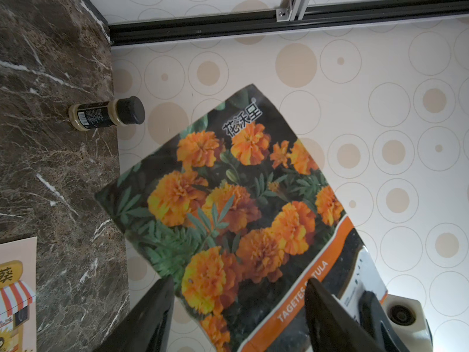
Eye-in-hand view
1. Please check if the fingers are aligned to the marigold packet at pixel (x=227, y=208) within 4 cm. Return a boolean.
true
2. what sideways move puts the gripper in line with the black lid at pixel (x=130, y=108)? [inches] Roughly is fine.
Relative to the jaws, the side-to-side position of the black lid at pixel (x=130, y=108) is 6 in left.
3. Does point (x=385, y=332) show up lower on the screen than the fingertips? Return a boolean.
True.
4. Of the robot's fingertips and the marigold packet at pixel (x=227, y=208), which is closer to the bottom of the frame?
The robot's fingertips are closer to the bottom edge than the marigold packet at pixel (x=227, y=208).
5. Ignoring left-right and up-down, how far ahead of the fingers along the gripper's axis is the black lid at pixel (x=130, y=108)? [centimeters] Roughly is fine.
The remaining forward travel before the fingers are even with the black lid at pixel (x=130, y=108) is 25 cm.
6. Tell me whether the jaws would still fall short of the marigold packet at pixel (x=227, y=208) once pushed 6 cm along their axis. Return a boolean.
false
